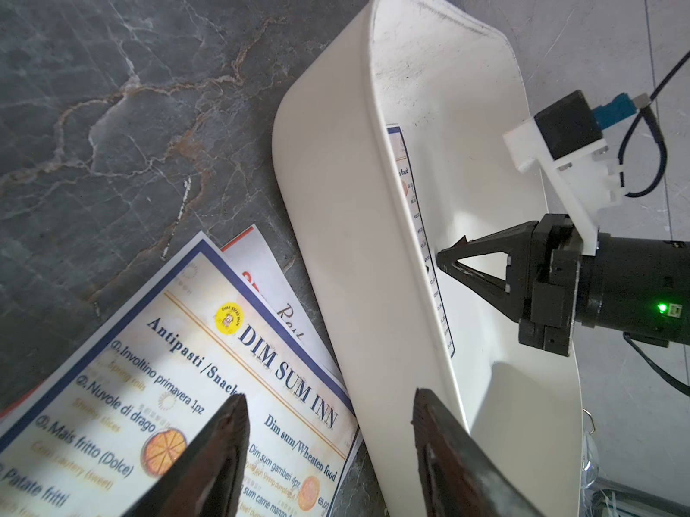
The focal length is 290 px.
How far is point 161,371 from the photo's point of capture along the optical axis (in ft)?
0.351

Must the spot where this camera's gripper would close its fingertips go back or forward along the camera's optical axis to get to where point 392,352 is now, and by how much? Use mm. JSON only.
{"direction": "forward", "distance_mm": 34}

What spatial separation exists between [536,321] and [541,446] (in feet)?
0.614

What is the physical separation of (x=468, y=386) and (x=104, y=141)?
0.335 metres

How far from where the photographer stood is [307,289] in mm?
163

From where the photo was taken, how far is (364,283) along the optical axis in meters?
0.126

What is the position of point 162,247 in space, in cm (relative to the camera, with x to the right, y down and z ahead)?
(-7.1, -0.4, 11.0)

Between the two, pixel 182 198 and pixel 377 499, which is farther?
pixel 377 499

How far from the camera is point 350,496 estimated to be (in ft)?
0.571

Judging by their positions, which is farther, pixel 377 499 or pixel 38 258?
pixel 377 499

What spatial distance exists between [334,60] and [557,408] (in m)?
0.402

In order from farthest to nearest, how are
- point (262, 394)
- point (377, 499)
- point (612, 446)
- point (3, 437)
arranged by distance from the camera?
point (612, 446)
point (377, 499)
point (262, 394)
point (3, 437)

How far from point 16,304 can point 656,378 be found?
823 mm

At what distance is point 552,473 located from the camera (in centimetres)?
28.0

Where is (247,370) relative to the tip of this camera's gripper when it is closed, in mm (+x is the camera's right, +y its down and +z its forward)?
(-40, 1, 35)

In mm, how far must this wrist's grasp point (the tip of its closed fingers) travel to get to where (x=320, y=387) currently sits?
69

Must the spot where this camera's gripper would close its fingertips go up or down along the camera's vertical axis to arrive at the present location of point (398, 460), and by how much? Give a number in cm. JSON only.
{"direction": "down", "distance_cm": 5.2}

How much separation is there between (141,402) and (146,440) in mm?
13

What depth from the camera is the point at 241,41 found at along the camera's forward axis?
141 mm

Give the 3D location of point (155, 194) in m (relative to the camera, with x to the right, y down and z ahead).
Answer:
(-0.074, -0.024, 0.109)

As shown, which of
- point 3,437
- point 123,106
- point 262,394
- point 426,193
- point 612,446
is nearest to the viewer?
point 3,437

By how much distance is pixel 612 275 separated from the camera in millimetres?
182

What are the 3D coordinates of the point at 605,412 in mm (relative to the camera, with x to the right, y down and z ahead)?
(532, 296, 634)

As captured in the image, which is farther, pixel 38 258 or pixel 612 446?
pixel 612 446

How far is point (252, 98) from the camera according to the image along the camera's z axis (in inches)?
5.65

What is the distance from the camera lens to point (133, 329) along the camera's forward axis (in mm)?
101

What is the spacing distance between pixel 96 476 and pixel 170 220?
83 mm
